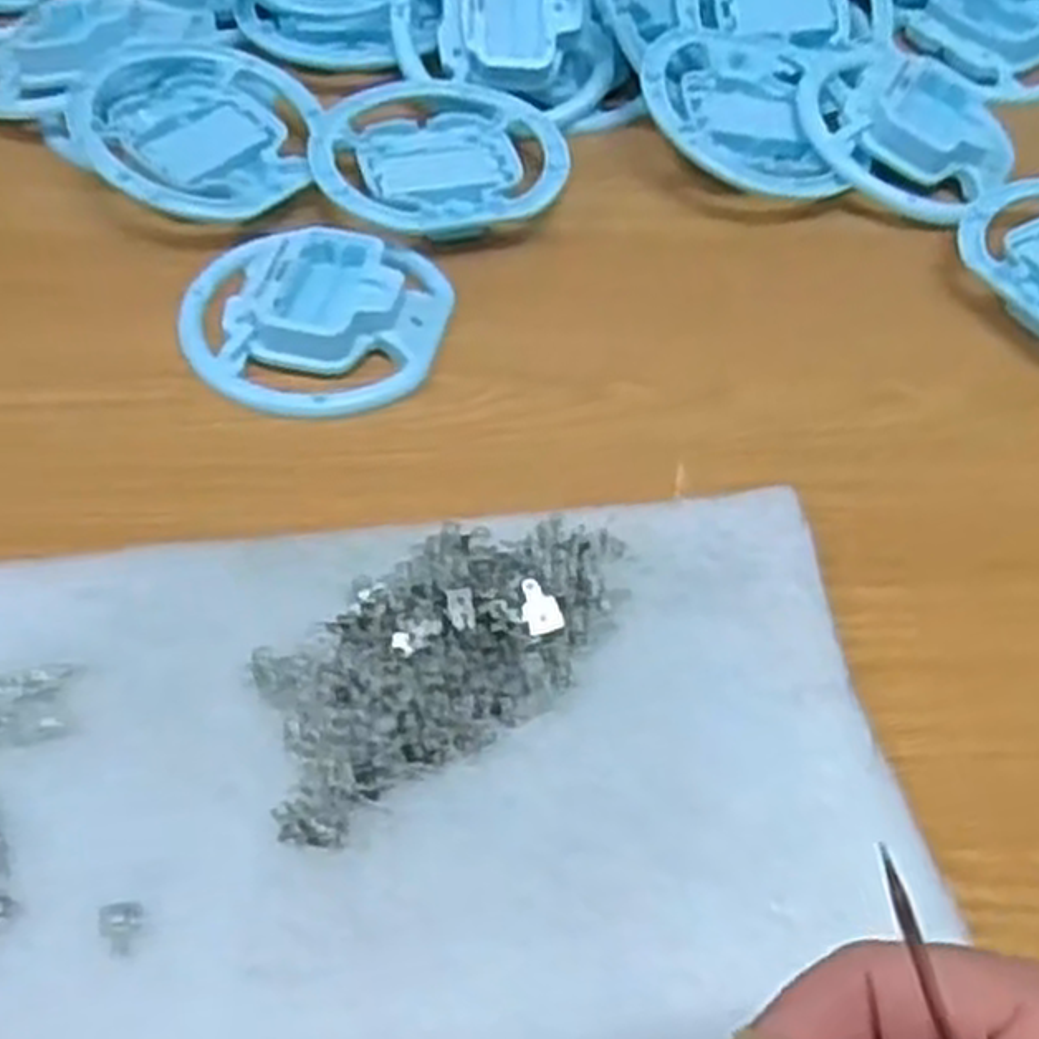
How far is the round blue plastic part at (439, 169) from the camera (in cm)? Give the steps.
Endpoints: (307, 159), (571, 159)
Real span ≈ 11.1 cm
Span in pixels = 571 − 307 = 264 px
Focal length ≈ 1270 px
Depth = focal length × real span ÷ span in pixels = 1270 × 11.1 ÷ 264 = 53.4 cm
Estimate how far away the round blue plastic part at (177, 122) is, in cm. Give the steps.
Endpoints: (64, 113), (319, 113)
Real span ≈ 10.5 cm
Span in pixels = 319 − 64 = 255 px
Depth = focal length × real span ÷ span in pixels = 1270 × 10.5 ÷ 255 = 52.3 cm
